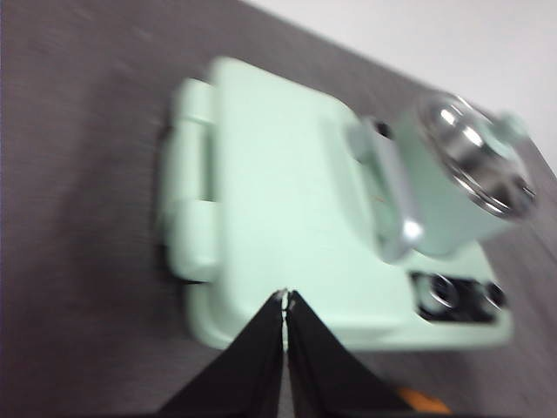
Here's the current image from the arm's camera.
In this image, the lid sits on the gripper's right.
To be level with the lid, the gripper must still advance 0.279 metres.
